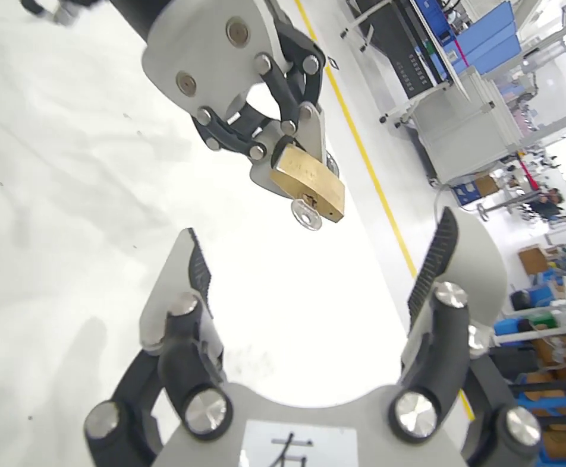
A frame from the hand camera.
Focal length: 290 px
Operator: Ranking the silvery key at column 306, row 213 and the point at column 424, row 29 by distance from the camera, which comes out farther?
(A) the point at column 424, row 29 (B) the silvery key at column 306, row 213
Robot: (A)
Operator: Give the 3D distance separating the padlock at column 308, row 184 and the silvery key at column 306, row 213.
Robot: 0.02m
Operator: Find the real distance, not the image one, between the point at column 180, row 213 and the point at column 6, row 257.
(A) 0.26m (B) 0.15m (C) 0.08m
Robot: (B)
Operator: Does the camera see the point at column 556, row 59 at a greater distance than the padlock at column 308, row 184?
(A) Yes (B) No
Robot: (A)
